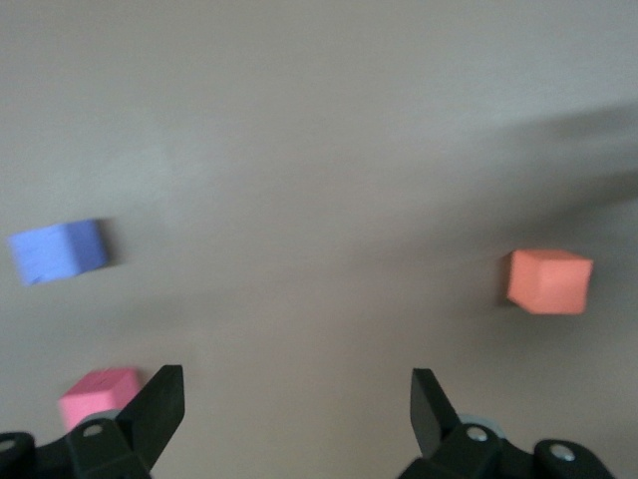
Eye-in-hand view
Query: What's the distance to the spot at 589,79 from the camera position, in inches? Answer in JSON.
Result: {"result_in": 17.6}
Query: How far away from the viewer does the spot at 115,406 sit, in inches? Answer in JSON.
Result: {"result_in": 18.2}
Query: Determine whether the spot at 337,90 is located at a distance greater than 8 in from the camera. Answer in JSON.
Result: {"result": true}
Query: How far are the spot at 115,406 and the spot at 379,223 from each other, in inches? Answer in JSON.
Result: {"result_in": 15.3}
